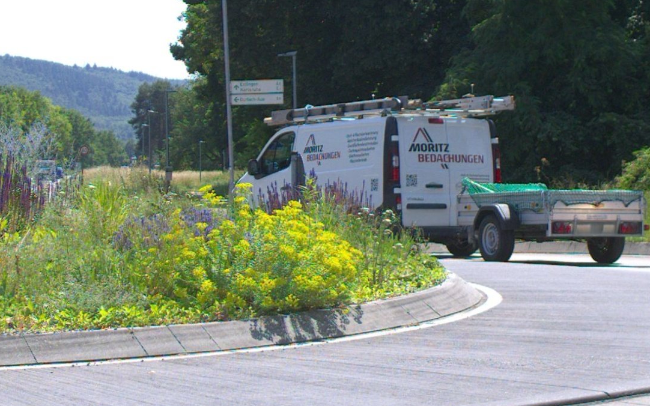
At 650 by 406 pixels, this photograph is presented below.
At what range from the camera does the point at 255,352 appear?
1331 cm

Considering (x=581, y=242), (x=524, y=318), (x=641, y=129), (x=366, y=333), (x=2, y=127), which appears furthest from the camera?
(x=641, y=129)

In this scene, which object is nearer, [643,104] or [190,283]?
[190,283]

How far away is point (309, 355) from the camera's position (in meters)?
13.2

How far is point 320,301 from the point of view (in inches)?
559

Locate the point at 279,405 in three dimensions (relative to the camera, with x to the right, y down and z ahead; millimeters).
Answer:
(-241, 1056, 10798)

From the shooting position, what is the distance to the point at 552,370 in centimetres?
1235

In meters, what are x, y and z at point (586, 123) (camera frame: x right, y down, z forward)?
(6.50, -1.97, 51.47)

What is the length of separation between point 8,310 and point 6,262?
3.53 feet

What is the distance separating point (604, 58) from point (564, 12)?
151cm

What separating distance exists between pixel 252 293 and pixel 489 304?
3385mm

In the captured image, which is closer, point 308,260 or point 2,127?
point 308,260

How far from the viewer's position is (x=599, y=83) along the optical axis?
2042 inches

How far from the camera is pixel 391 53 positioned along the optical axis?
195 ft

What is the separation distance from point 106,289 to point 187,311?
56 cm

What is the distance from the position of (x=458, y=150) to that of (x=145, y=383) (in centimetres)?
1602

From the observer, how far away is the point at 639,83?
5233 cm

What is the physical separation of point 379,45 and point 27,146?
39.9m

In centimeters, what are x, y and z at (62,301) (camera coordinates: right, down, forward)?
(-172, 64, 1344)

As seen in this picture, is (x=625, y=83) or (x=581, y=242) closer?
(x=581, y=242)

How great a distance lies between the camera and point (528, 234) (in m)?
24.9

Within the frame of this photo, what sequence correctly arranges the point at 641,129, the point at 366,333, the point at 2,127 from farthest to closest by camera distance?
the point at 641,129 → the point at 2,127 → the point at 366,333

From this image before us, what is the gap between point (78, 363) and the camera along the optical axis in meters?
12.4
